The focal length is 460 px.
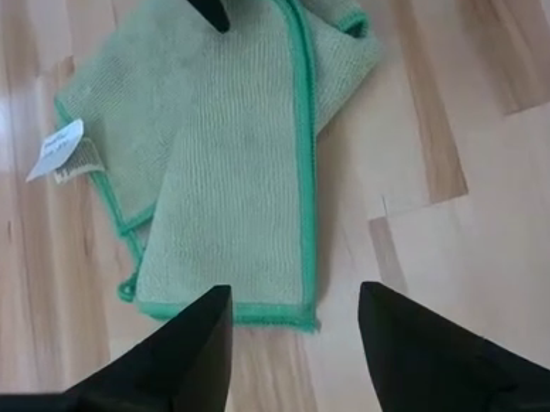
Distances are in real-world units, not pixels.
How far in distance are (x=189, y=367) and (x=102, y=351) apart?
247 millimetres

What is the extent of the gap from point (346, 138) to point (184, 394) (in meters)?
0.17

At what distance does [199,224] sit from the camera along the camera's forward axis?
0.729 feet

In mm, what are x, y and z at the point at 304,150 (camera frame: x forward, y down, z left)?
(210, -25, -13)

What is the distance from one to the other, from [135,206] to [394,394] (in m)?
0.21

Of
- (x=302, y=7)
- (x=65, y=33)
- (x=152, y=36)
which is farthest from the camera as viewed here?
(x=65, y=33)

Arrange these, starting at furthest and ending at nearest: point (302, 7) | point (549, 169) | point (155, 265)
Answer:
1. point (155, 265)
2. point (302, 7)
3. point (549, 169)

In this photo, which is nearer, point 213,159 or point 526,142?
point 526,142

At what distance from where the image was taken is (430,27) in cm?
20.6

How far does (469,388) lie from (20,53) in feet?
1.31

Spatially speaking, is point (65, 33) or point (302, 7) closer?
point (302, 7)

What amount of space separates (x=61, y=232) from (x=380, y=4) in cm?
24.5

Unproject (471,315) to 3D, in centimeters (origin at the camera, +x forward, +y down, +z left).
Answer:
(18.6, 4.4, -7.8)

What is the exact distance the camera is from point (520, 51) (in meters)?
0.19

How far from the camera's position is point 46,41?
1.119 ft

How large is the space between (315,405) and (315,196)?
0.10 metres

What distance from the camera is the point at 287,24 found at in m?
0.20

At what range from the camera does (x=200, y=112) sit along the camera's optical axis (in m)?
0.23

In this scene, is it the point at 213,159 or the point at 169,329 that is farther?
the point at 213,159

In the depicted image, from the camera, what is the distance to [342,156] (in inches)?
8.62

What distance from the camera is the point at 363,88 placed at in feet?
0.71

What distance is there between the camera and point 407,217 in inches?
7.94

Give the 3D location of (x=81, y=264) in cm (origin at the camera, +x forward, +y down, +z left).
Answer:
(29.7, 3.9, 12.9)
